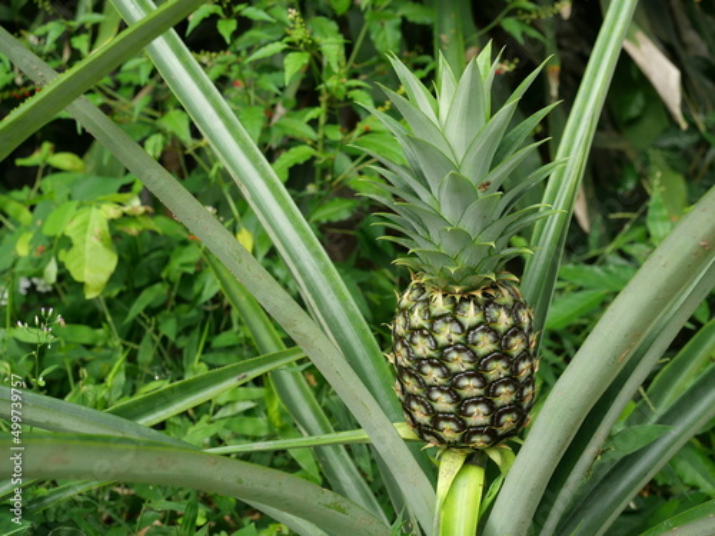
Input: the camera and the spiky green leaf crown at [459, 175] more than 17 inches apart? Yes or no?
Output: Yes
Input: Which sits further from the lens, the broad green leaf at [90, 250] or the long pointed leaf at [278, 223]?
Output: The broad green leaf
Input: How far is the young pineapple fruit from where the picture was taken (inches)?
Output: 35.4 inches
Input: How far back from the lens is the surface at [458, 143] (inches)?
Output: 35.0 inches
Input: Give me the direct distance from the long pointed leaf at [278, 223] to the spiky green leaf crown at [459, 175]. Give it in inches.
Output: 6.6 inches
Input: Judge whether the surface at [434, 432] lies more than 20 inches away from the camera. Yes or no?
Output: Yes
